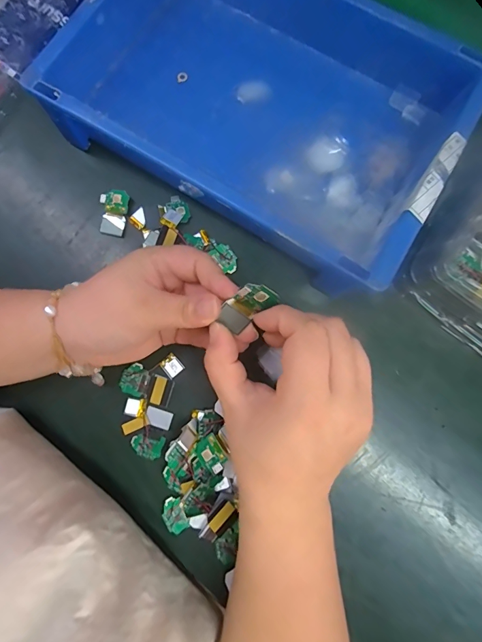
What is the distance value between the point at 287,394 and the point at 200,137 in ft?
0.762

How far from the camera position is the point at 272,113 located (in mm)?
318

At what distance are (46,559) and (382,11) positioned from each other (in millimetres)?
429

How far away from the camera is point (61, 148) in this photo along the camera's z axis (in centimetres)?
33.0

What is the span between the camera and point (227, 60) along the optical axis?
1.077 feet

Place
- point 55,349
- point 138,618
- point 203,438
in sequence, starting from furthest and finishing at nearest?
point 203,438 → point 55,349 → point 138,618

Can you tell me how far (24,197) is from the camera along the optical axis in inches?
12.54

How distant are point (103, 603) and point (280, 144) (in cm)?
33.3

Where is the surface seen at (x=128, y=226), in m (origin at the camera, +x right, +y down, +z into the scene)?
(-0.099, -0.084, 0.317)

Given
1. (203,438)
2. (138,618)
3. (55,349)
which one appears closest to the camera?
(138,618)

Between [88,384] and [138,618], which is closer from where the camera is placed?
[138,618]

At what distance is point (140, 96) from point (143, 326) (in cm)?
22.0

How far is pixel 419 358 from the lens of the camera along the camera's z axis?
12.84 inches

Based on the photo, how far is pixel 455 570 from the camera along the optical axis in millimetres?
318

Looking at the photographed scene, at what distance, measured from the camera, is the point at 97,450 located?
302 mm

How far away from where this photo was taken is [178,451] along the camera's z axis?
11.79 inches

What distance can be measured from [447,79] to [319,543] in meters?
0.370

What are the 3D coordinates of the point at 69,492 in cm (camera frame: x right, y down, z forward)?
(-10.8, 10.6, 24.1)

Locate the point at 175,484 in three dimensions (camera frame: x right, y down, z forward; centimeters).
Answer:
(-5.2, 12.3, 30.1)

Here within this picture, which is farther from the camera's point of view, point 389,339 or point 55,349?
point 389,339

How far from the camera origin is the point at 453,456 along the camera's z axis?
0.323 m

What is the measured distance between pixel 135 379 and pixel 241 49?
31.2cm
